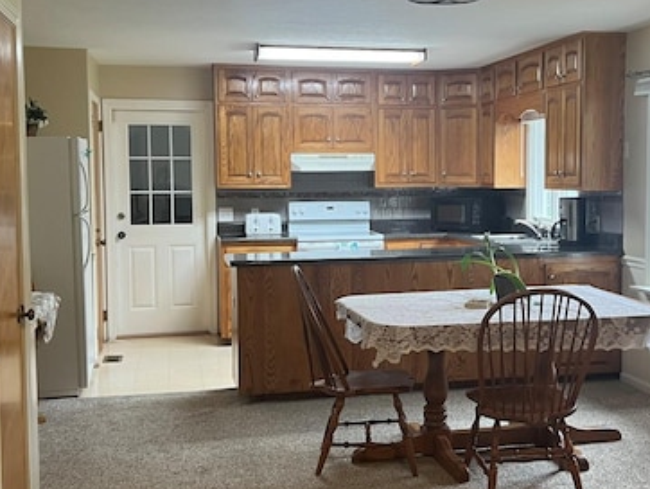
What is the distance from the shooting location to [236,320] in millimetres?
5072

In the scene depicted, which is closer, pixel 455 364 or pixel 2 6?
pixel 2 6

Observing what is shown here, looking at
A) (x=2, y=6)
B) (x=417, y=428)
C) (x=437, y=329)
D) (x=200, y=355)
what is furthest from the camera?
(x=200, y=355)

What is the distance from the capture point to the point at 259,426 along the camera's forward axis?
15.0ft

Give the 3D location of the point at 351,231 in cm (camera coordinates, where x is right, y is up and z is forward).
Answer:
(24, 12, 727)

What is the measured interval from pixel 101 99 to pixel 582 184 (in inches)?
155

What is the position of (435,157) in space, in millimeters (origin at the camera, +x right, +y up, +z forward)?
(967, 760, 7115)

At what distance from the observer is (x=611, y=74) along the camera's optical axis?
5077mm

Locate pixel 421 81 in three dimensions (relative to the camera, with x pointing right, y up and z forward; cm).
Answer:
(84, 141, 706)

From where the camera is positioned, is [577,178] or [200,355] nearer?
[577,178]

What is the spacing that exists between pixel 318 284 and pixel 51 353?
172 centimetres

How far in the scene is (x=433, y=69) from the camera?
6975 millimetres

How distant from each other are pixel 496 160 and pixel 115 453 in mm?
4051

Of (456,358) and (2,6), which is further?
(456,358)

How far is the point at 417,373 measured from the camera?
17.1 feet

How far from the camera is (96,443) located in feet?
14.4

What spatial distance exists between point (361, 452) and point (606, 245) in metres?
2.47

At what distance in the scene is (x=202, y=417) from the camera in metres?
4.78

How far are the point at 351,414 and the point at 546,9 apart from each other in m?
2.50

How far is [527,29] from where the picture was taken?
16.3 ft

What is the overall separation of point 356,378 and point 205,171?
12.0ft

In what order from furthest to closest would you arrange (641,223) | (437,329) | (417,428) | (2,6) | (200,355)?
(200,355) > (641,223) > (417,428) > (437,329) > (2,6)

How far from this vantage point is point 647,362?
5031mm
